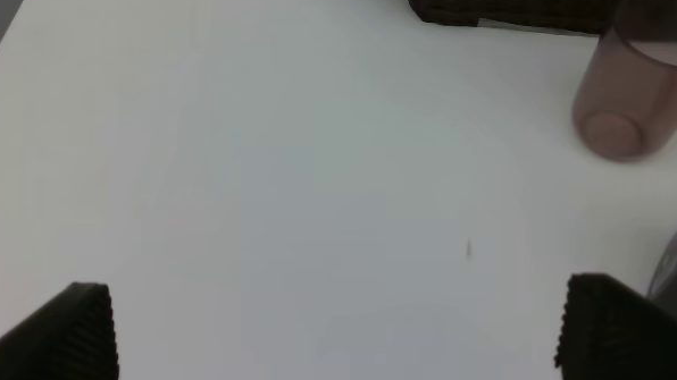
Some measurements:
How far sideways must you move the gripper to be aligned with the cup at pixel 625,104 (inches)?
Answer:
For the cup at pixel 625,104: 7.2 inches right.
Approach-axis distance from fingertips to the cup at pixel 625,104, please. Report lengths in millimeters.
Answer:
Estimated 288 millimeters.
